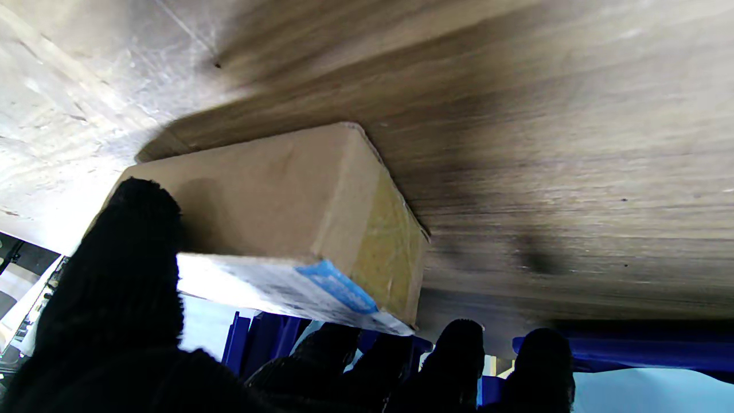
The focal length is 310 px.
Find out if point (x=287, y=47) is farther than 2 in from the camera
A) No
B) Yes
B
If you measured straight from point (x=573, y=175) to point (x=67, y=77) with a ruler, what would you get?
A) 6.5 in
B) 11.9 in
A
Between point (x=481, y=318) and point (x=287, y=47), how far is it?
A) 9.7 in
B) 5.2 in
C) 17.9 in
A
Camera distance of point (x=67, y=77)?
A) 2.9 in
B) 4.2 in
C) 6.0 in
B
